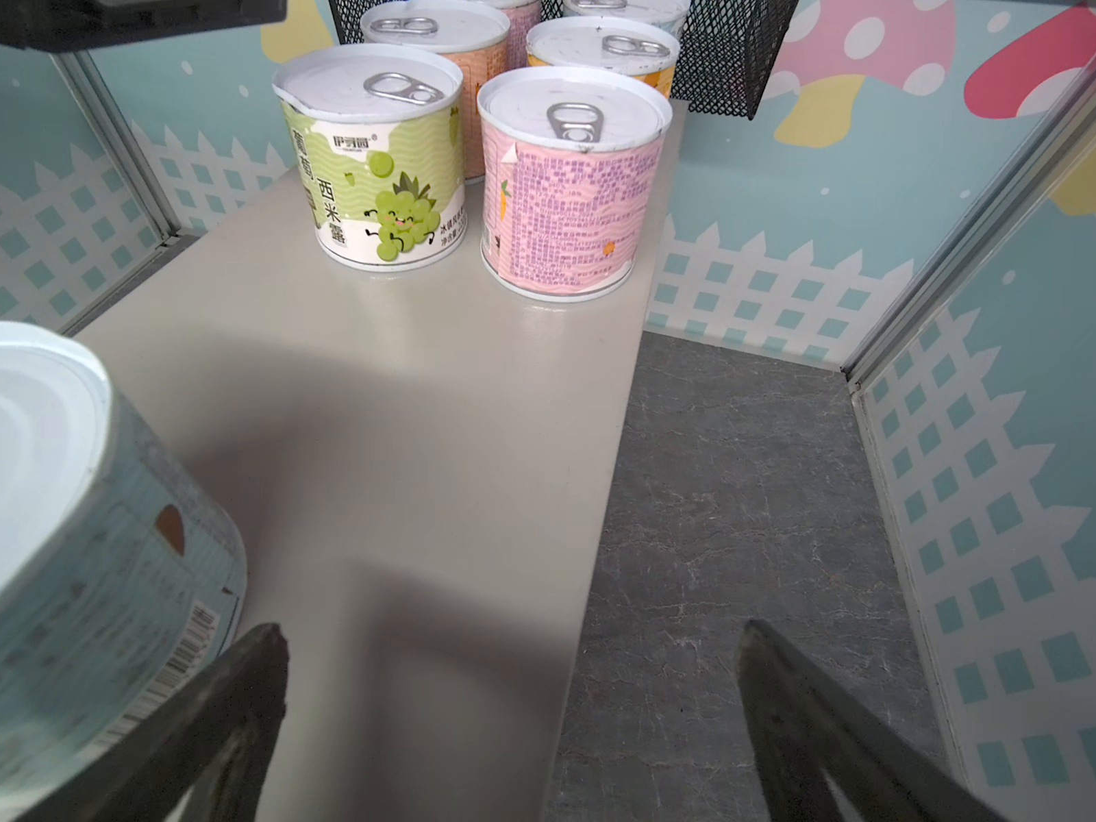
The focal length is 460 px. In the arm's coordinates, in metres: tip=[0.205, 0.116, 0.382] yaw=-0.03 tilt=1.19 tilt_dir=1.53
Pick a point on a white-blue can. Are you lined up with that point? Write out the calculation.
White-blue can: at (7, 512)
Going straight down, the gripper lands at: (503, 685)
Error right in the picture ≈ -0.078 m
Error up in the picture ≈ 0.010 m
Picture right, in the arm's axes = (cos(yaw), sin(yaw)) = (cos(-0.03), sin(-0.03)) = (1.000, -0.030)
Picture up, in the arm's axes = (-sin(yaw), cos(yaw)) = (0.030, 1.000)
Move = error right × picture right + error up × picture up = -0.078 × (1.000, -0.030) + 0.010 × (0.030, 1.000) = (-0.078, 0.012) m
Goal = tip + move = (0.205, 0.116) + (-0.078, 0.012) = (0.127, 0.128) m
Distance to move = √((-0.078)² + 0.012²) = 0.079 m
Lined up (within 0.02 m)? 0.079 ≥ 0.02, so no
